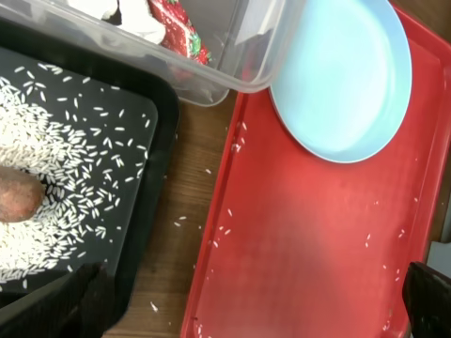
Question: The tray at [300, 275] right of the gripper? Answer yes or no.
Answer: yes

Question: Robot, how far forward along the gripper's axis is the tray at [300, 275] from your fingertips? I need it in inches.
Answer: 6.8 in

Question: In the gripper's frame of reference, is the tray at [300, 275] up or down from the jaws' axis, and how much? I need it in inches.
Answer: 6.8 in down

